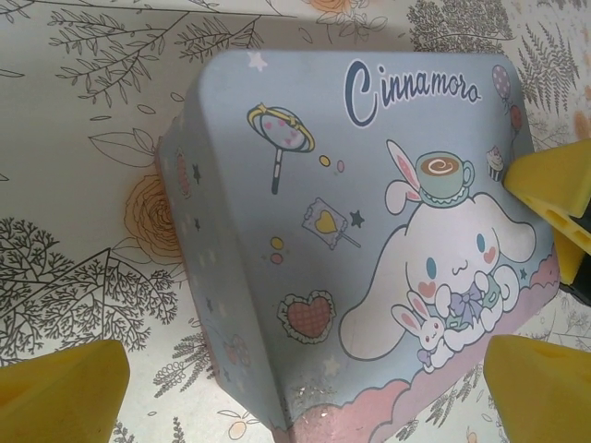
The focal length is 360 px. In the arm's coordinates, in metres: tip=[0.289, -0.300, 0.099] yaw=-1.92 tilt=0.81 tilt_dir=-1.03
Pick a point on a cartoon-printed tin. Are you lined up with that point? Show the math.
Cartoon-printed tin: at (360, 249)
Going straight down, the gripper lands at: (289, 348)
Offset right in the picture ≈ 0.026 m
Offset up in the picture ≈ 0.029 m
Picture right, in the arm's axes = (cos(yaw), sin(yaw)) = (cos(-1.92), sin(-1.92)) = (-0.342, -0.940)
Picture up, in the arm's axes = (-sin(yaw), cos(yaw)) = (0.940, -0.342)
Move = offset right · picture right + offset up · picture up = 0.026 · (-0.342, -0.940) + 0.029 · (0.940, -0.342) = (0.018, -0.034) m
Target = tip + move = (0.289, -0.300) + (0.018, -0.034) = (0.307, -0.334) m
Distance to move = √(0.018² + (-0.034)²) = 0.038 m
Lined up (within 0.02 m)? 0.038 ≥ 0.02, so no
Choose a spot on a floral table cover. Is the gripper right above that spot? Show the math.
Floral table cover: at (97, 73)
Going straight down, the gripper lands at: (289, 348)
Offset right in the picture ≈ -0.050 m
Offset up in the picture ≈ 0.104 m
Picture right, in the arm's axes = (cos(yaw), sin(yaw)) = (cos(-1.92), sin(-1.92)) = (-0.342, -0.940)
Picture up, in the arm's axes = (-sin(yaw), cos(yaw)) = (0.940, -0.342)
Move = offset right · picture right + offset up · picture up = -0.050 · (-0.342, -0.940) + 0.104 · (0.940, -0.342) = (0.115, 0.011) m
Target = tip + move = (0.289, -0.300) + (0.115, 0.011) = (0.404, -0.289) m
Distance to move = √(0.115² + 0.011²) = 0.116 m
Lined up (within 0.02 m)? 0.116 ≥ 0.02, so no
